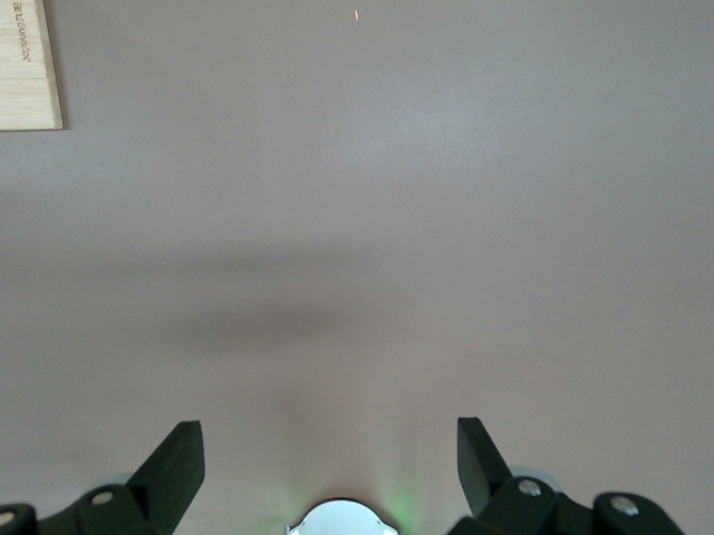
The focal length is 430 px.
Where in the image do you see the bamboo cutting board, and how far from the camera (in centimetres)?
28,61, 58.3 cm
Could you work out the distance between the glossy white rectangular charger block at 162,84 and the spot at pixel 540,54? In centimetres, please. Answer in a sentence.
I don't see the glossy white rectangular charger block anywhere in the frame.
